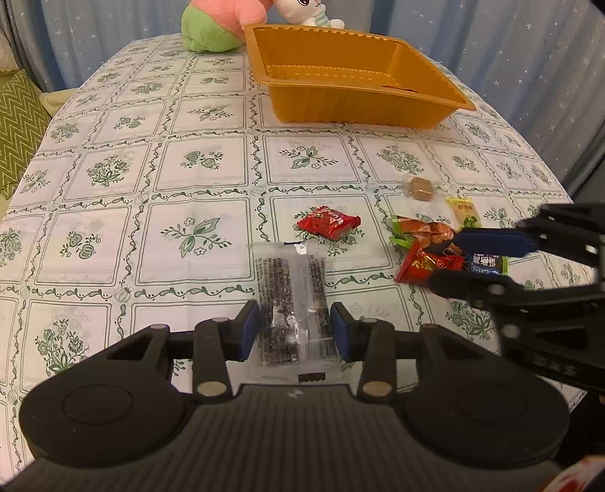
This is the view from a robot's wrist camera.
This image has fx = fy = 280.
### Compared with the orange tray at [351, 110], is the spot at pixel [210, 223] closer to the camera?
yes

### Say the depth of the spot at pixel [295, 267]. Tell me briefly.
Close to 0.162 m.

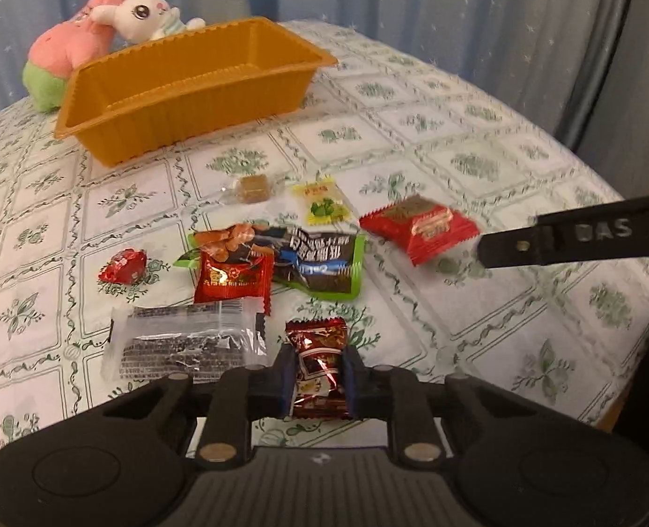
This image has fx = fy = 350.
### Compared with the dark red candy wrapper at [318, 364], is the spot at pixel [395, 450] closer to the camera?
yes

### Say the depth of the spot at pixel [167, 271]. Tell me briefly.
Close to 0.210 m.

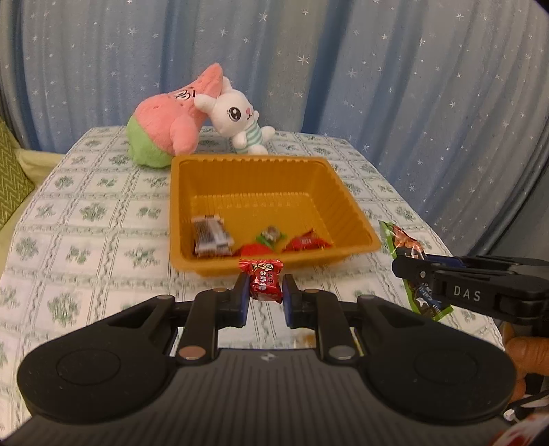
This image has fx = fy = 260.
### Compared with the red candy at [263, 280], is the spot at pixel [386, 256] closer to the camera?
no

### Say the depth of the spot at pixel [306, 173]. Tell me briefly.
Close to 0.457 m.

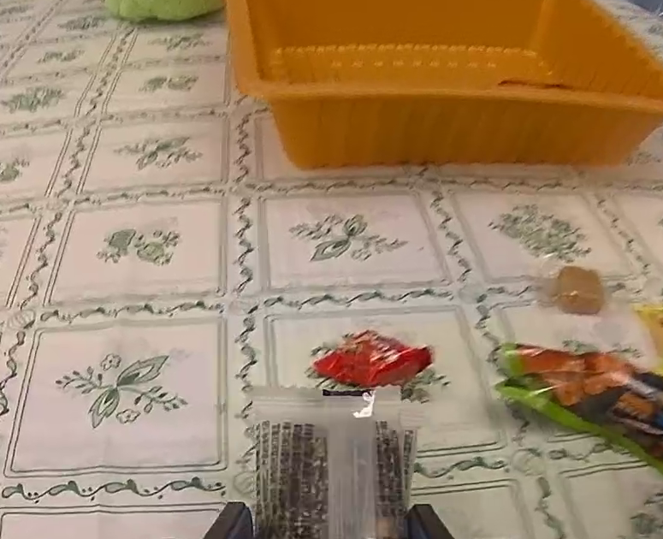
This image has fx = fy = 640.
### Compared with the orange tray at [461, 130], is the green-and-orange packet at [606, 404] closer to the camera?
yes

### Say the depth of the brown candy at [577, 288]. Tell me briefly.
Close to 0.277 m.

